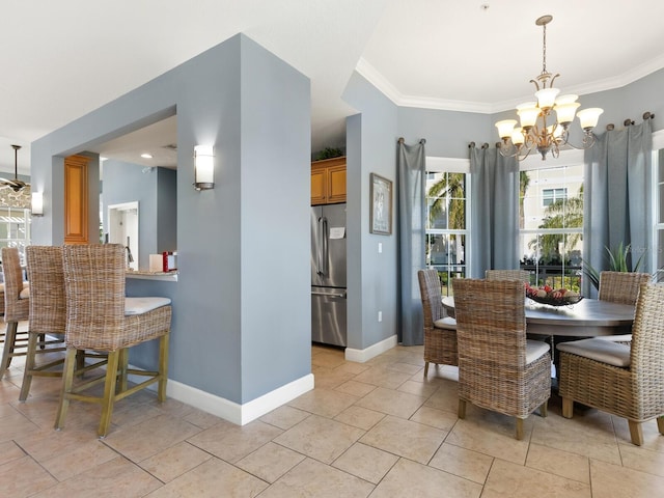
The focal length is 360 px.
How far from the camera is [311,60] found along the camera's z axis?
2750 millimetres

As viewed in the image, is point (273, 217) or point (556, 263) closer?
point (273, 217)

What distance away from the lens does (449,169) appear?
4688 millimetres

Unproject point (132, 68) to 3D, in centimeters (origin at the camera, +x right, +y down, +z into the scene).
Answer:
(-157, -142, 284)

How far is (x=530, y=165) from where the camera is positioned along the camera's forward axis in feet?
14.8

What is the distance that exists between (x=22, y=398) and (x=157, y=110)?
2.43 metres

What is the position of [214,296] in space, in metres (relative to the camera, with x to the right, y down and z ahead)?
(-0.81, 0.33, 2.49)

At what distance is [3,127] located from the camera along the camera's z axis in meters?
4.23

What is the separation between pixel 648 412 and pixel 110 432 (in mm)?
3233

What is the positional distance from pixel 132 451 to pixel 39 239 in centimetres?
407

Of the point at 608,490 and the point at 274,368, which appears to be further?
the point at 274,368

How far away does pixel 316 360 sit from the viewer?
12.4 ft

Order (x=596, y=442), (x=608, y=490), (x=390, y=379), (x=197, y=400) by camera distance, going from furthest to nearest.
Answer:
(x=390, y=379), (x=197, y=400), (x=596, y=442), (x=608, y=490)

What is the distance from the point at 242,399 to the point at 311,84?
2.54m

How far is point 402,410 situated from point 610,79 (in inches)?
168

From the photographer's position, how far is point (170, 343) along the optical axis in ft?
9.04

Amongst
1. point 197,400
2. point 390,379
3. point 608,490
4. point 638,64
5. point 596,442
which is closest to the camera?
point 608,490

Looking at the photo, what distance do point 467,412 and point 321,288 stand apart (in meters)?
2.13

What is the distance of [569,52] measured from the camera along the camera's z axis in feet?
11.6

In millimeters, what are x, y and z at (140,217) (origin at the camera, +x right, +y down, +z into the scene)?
(-3456, -571, 6516)

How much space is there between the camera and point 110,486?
1.73m

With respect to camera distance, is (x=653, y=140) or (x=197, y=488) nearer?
(x=197, y=488)

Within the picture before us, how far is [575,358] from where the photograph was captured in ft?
7.89
